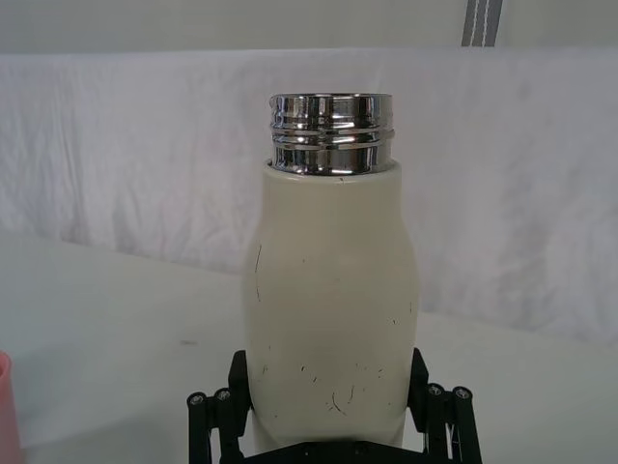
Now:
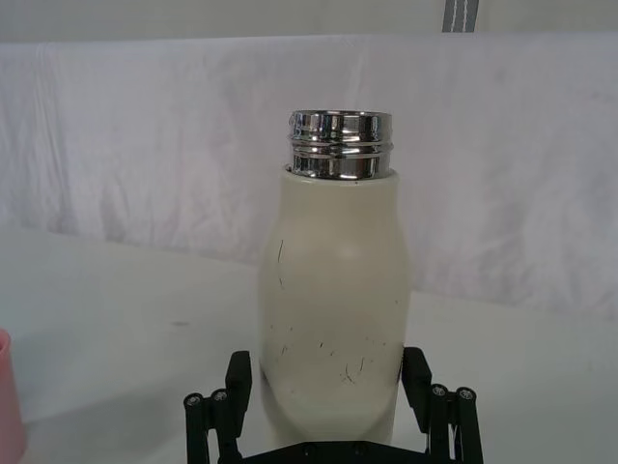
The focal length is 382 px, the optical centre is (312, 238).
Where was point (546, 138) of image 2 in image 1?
[571, 157]
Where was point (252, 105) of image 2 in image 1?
[265, 118]
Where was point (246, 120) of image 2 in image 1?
[259, 133]
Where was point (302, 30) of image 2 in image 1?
[318, 42]
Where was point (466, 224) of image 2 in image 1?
[485, 244]
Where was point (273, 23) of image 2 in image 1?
[289, 35]
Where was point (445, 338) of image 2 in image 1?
[461, 367]
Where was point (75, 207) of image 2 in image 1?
[88, 216]
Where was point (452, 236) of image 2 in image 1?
[469, 256]
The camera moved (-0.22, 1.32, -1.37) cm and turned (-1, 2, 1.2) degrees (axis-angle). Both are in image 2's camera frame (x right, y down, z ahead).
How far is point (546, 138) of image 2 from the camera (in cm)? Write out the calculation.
Same point in image 1: (571, 157)
Lens distortion: small
Without the rotation = (571, 157) rotated by (1, -2, -1.2) degrees = (551, 147)
Shift in y = 147 − 138 = 9 px, too small to triangulate
Depth ≈ 44.7 cm
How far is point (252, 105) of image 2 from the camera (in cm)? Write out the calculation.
Same point in image 1: (265, 118)
Lens distortion: small
Without the rotation = (265, 118) rotated by (1, -2, -1.2) degrees = (248, 111)
Shift in y = 111 − 105 = 6 px, too small to triangulate
Depth ≈ 53.7 cm
